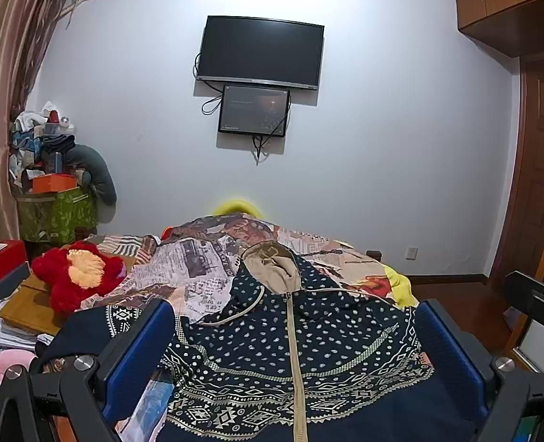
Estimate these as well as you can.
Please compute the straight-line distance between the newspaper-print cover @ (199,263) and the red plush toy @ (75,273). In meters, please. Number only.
0.38
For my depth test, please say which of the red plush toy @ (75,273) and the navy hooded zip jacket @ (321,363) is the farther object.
red plush toy
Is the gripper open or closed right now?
Open
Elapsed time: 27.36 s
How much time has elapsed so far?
27.36 seconds
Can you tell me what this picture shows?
A dark patterned garment with a tan hood is spread out on a printed cover in a room with two screens on a pale wall, a red plush toy and piled belongings to the left, and gripper jaws at the lower edges.
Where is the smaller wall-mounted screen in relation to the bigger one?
The smaller screen is directly below the bigger one on the wall.
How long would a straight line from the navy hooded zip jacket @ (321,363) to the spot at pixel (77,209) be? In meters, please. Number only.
1.67
